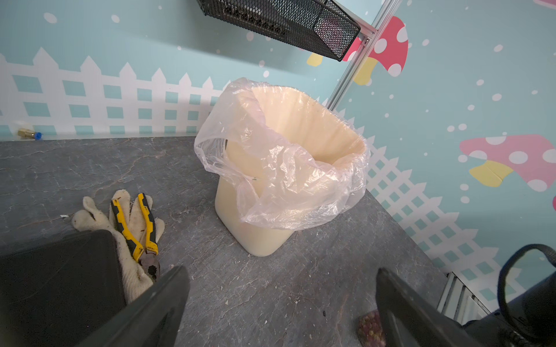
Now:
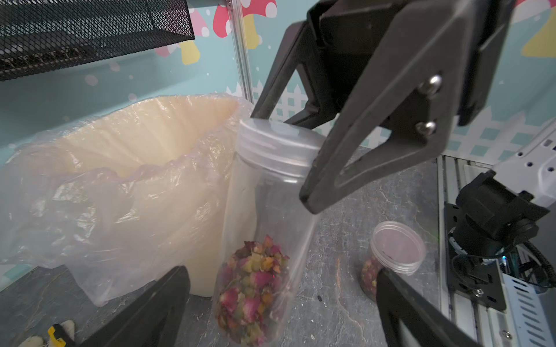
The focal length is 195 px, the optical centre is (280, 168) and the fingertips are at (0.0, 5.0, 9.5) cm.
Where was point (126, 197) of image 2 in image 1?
[314, 178]
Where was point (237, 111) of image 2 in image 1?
[363, 152]
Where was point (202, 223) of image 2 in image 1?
[320, 216]
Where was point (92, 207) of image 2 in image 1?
[294, 170]
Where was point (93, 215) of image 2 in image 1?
[292, 175]
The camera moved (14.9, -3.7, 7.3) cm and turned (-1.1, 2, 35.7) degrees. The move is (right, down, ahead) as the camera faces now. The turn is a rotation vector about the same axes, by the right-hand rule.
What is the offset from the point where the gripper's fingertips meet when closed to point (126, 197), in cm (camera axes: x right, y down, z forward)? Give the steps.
In image 1: (314, 178)
Lens distortion: small
Corrected for the turn = (314, 178) rotated by (1.1, -2, -35.7) degrees = (306, 155)
Parallax in x = 306 - 126 = 180 px
Pixels from centre = 306 - 280 = 26 px
Depth = (focal length * move right - pixels from centre * move ahead) / parallax = (195 * 14.9 - 26 * 7.3) / 180 = (2905.5 - 189.8) / 180 = 2715.7 / 180 = 15.1 cm
Right of the camera ~ -12.0 cm
Down from the camera ~ 2.1 cm
From the fingertips = (right, down, depth) - fingertips = (-12.0, 2.1, 15.1) - (0.0, 5.0, 9.5) = (-12.0, -2.9, 5.6) cm
If I closed now, would that point be between the fingertips? no
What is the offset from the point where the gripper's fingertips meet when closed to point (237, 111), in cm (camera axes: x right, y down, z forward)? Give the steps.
In image 1: (363, 152)
Lens distortion: small
Corrected for the turn = (363, 152) rotated by (1.1, -2, -35.7) degrees = (330, 106)
Parallax in x = 330 - 237 = 93 px
Pixels from centre = 330 - 280 = 50 px
Depth = (focal length * move right - pixels from centre * move ahead) / parallax = (195 * 14.9 - 50 * 7.3) / 93 = (2905.5 - 365) / 93 = 2540.5 / 93 = 27.3 cm
Right of the camera ~ -6.1 cm
Down from the camera ~ -7.5 cm
From the fingertips = (right, down, depth) - fingertips = (-6.1, -7.5, 27.3) - (0.0, 5.0, 9.5) = (-6.1, -12.5, 17.8) cm
If I closed now, would that point be between the fingertips? no
